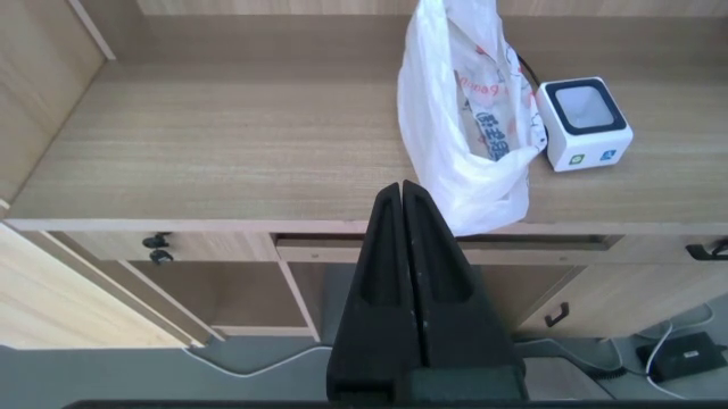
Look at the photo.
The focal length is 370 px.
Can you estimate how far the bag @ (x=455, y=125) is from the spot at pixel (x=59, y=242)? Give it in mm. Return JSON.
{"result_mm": 570}

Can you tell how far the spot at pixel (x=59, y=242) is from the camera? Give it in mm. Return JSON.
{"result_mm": 544}

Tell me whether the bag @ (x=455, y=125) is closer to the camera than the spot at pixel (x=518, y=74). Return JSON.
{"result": true}

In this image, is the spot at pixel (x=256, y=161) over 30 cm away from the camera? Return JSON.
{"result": true}

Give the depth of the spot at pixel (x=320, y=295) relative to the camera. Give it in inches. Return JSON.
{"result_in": 41.1}

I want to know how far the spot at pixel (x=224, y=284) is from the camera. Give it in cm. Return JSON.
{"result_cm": 103.0}

